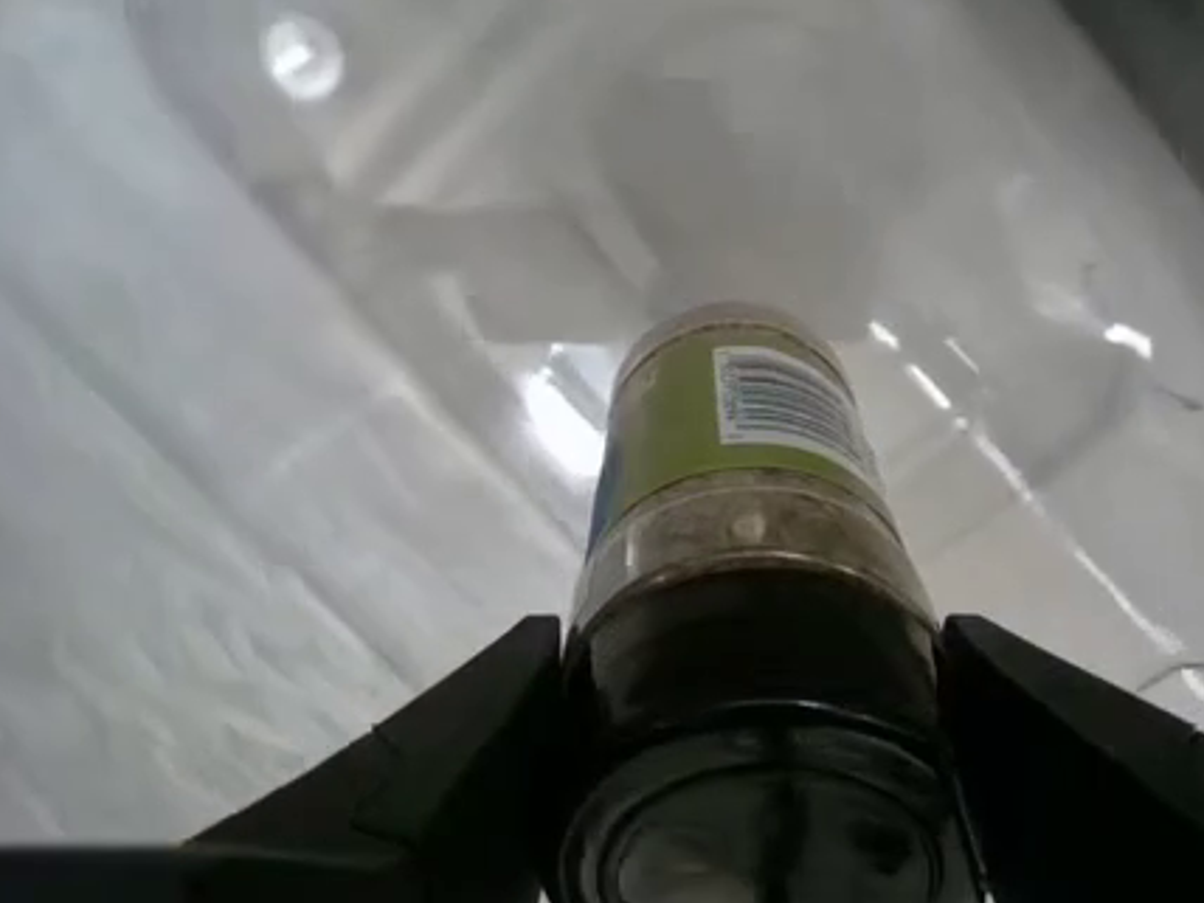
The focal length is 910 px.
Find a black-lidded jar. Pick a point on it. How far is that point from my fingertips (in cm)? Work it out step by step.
Where the fingertips would meet: at (756, 655), depth ≈ 11.0 cm
Black-lidded jar: at (760, 853), depth ≈ 8.8 cm
Forward = object depth - fingertip depth = 8.8 - 11.0 = -2.2 cm
Right of the fingertips ≈ -0.2 cm
Down from the fingertips ≈ 1.6 cm
Straight-line distance = √(forward² + right² + down²) = √((-2.2)² + (-0.2)² + 1.6²) = 2.7 cm
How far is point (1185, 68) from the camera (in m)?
0.194
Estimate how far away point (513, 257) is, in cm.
21.6
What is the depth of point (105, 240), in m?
0.213
